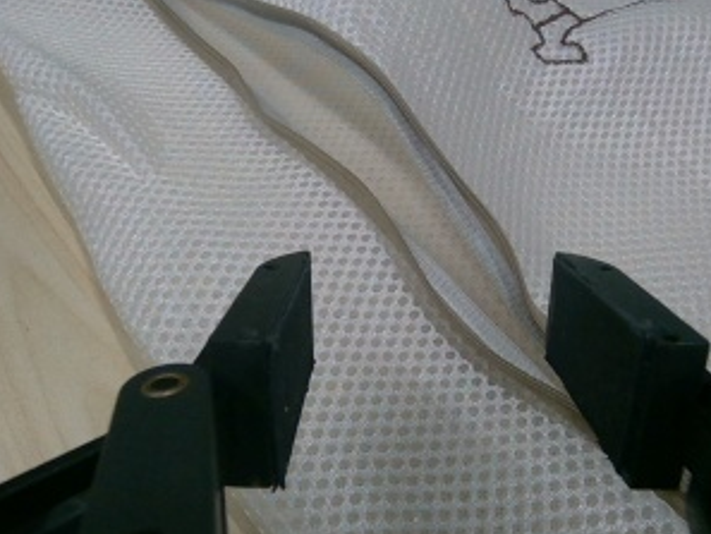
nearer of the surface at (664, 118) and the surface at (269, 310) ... the surface at (269, 310)
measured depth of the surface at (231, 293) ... 5.9 in
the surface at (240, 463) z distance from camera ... 3.0 in
